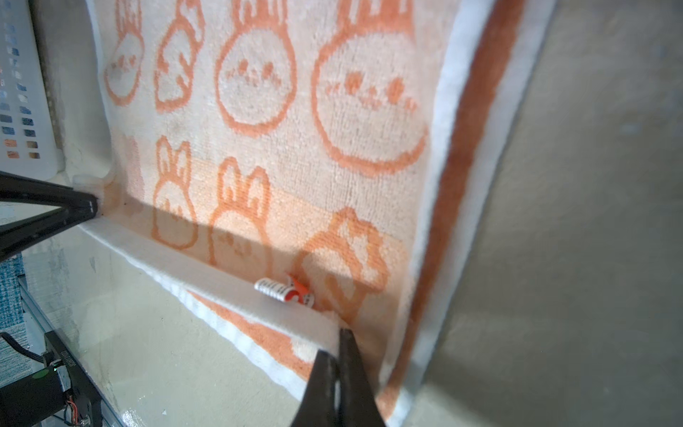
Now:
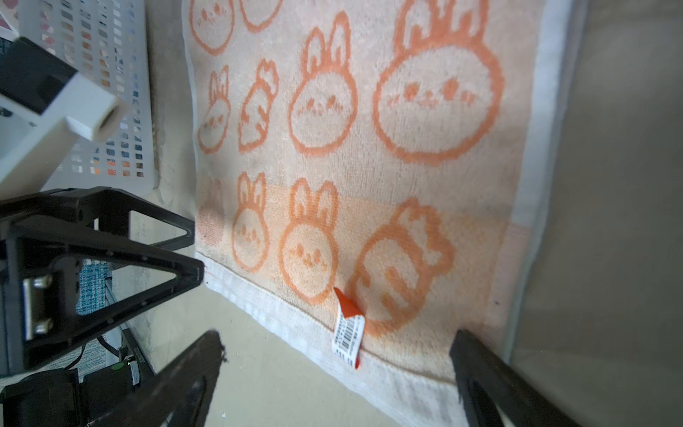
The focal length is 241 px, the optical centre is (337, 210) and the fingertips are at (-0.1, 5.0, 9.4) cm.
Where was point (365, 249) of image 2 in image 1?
[303, 252]
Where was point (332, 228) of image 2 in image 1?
[264, 222]
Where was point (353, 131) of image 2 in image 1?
[291, 114]
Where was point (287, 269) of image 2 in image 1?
[217, 256]
